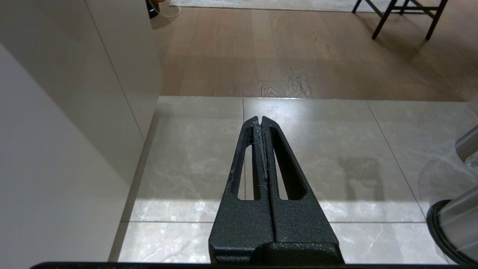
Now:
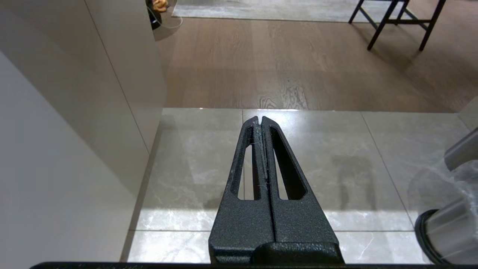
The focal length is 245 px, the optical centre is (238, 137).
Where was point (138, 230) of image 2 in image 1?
[132, 221]
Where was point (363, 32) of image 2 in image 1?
[367, 21]
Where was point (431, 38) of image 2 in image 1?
[438, 27]
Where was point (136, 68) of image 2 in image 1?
[129, 46]
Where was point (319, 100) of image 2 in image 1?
[323, 88]
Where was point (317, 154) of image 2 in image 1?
[321, 143]
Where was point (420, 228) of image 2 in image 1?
[433, 219]
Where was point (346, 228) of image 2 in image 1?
[354, 220]
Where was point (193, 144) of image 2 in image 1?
[191, 132]
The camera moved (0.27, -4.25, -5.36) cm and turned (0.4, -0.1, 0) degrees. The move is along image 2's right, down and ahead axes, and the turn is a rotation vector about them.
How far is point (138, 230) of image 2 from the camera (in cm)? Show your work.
In image 1: (132, 221)
Lens distortion: small
Corrected for the turn = (132, 221) rotated by (-0.4, 0.1, 0) degrees = (132, 223)
Parallax in y = 223 - 230 = -7 px, too small to triangulate
Estimated depth ~ 82.8 cm
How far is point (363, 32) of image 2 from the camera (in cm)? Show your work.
In image 1: (367, 21)
Lens distortion: small
Corrected for the turn = (367, 21) rotated by (-0.4, 0.1, 0) degrees = (367, 23)
Parallax in y = 23 - 32 = -9 px, too small to triangulate
Estimated depth ~ 188.8 cm
